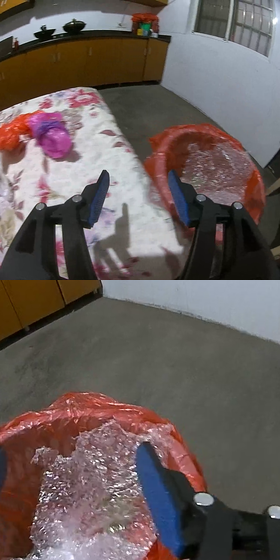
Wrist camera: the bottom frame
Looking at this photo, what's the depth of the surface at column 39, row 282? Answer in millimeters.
1585 millimeters
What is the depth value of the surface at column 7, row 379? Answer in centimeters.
137.2 centimeters
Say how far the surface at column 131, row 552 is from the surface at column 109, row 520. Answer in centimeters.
4.4 centimeters
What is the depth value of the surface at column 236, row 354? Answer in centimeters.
118.7 centimeters
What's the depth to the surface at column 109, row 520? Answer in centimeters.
26.6 centimeters
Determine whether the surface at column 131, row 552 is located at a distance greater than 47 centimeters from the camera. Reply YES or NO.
NO
